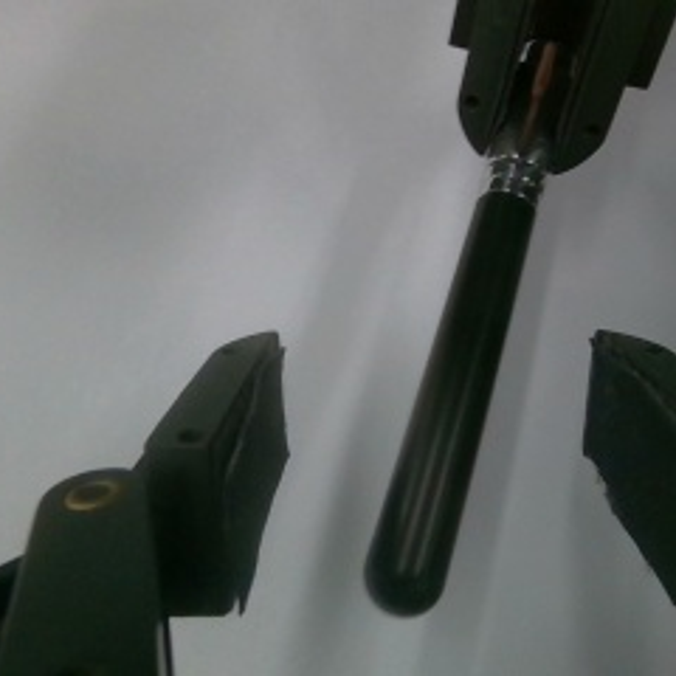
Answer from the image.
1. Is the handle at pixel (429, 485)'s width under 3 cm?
Yes
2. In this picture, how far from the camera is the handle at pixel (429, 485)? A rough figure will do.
Depth: 4 in.
